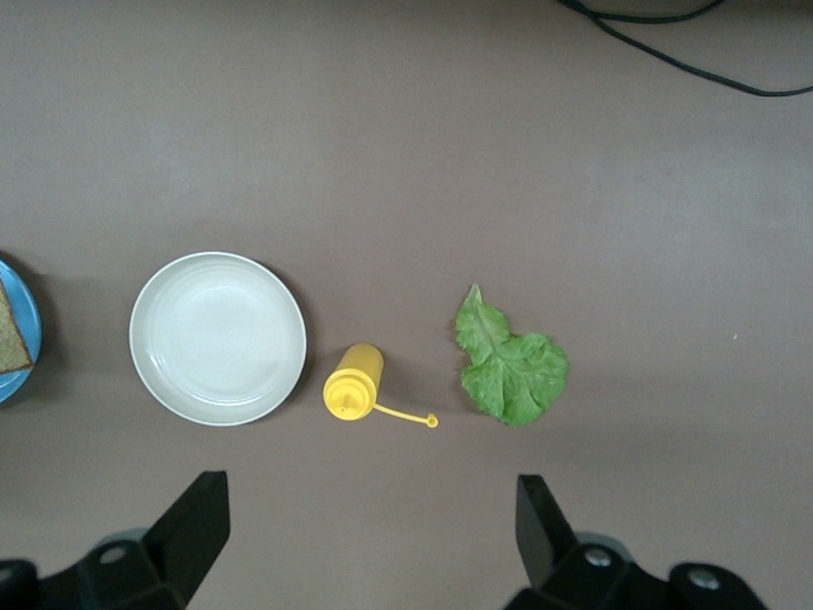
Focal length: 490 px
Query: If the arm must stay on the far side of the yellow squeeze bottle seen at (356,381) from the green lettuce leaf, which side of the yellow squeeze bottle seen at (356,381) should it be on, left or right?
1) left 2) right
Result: 1)
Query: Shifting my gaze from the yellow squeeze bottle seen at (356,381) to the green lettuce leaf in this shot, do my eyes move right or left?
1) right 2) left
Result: 1)
